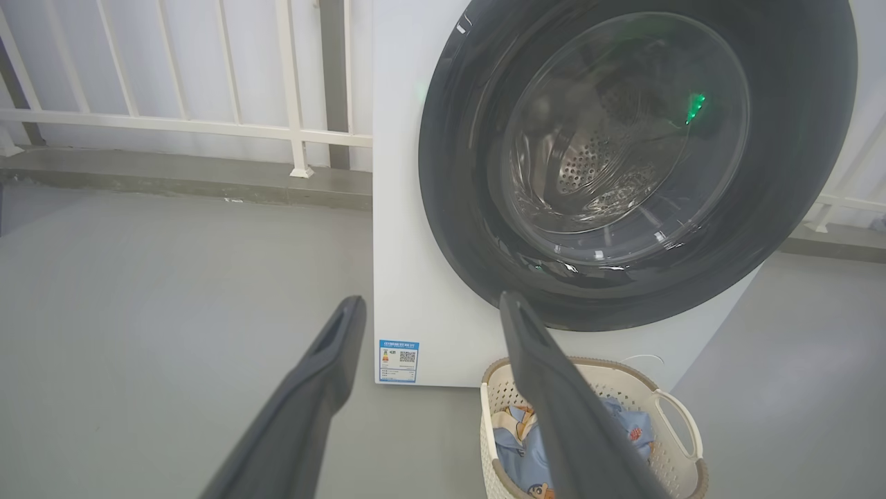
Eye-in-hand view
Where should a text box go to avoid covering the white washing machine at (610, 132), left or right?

Left

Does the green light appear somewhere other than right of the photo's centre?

No

